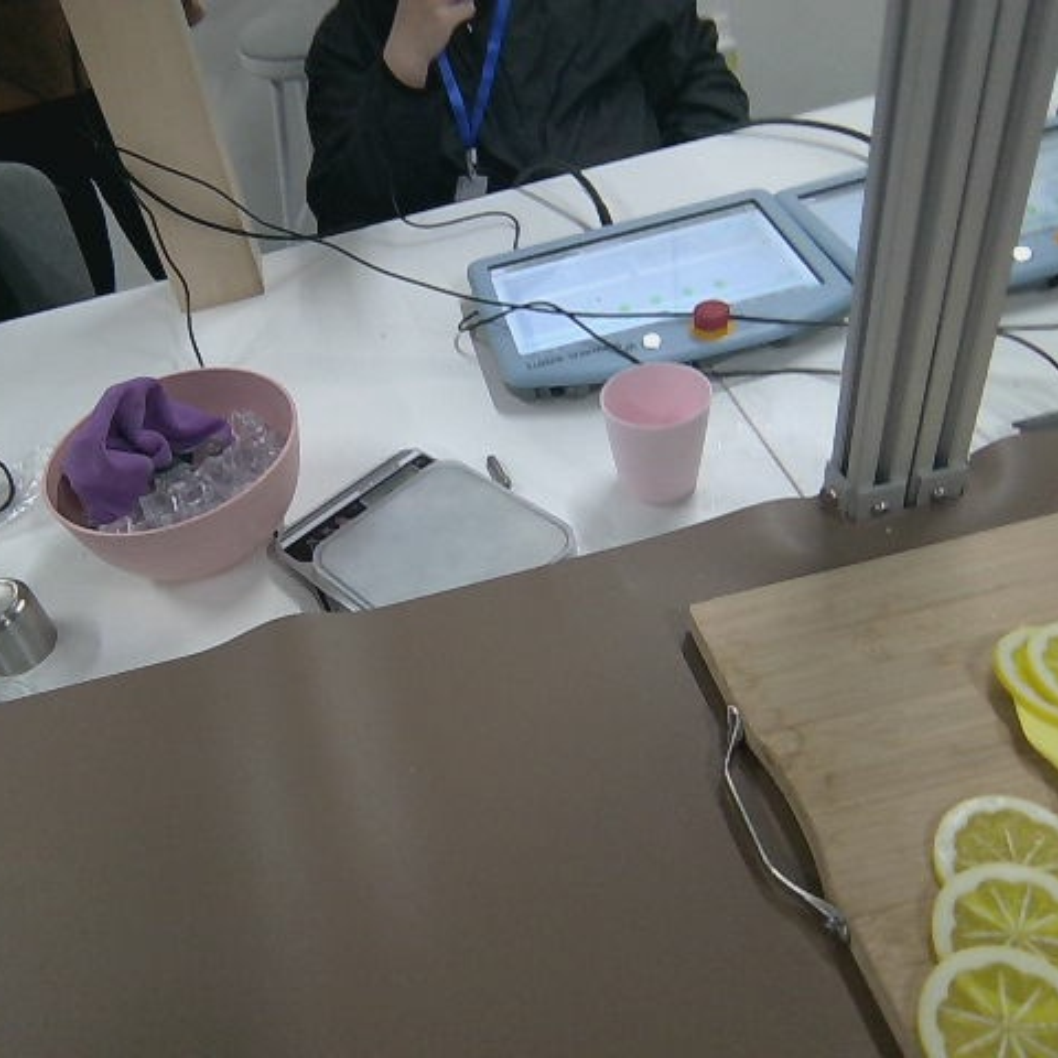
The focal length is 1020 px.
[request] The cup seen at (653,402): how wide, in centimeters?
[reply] 6.3 centimeters
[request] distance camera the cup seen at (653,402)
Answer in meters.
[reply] 0.742 meters
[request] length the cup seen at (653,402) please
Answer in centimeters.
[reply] 10.0 centimeters
